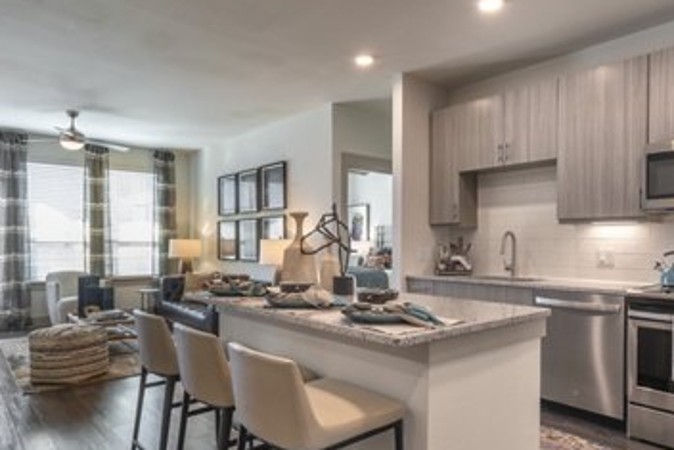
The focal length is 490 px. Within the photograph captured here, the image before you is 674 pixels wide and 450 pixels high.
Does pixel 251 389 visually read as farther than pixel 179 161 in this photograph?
No

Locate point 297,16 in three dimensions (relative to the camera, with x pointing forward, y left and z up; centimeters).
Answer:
(351, 27, 141)

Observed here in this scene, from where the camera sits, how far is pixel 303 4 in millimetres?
3340

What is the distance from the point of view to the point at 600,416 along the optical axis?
3.19 metres

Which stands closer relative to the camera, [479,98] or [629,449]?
[629,449]

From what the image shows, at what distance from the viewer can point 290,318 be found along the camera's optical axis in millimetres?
1914

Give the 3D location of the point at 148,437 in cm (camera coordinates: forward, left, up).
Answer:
(303, 121, -137)

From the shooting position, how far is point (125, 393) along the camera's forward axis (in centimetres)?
392

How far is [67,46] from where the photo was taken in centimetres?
406

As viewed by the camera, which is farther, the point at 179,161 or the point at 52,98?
the point at 179,161

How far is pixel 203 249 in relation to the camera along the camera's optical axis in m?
8.21

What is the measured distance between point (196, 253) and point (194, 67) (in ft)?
12.2

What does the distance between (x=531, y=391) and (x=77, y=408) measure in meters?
3.24

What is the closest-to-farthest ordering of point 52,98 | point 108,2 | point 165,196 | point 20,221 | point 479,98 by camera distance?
point 108,2, point 479,98, point 52,98, point 20,221, point 165,196

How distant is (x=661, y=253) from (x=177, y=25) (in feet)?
12.6

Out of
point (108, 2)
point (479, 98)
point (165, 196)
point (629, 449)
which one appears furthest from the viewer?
point (165, 196)

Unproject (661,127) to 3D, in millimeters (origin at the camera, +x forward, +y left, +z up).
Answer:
(3227, -2129, 625)

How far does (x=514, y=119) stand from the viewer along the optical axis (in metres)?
4.07

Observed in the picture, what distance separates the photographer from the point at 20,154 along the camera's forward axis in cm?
707

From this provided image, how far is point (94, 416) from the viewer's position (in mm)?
3408

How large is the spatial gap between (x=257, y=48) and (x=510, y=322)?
10.3 ft

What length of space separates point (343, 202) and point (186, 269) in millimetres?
3677

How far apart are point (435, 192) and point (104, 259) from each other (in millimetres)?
5509
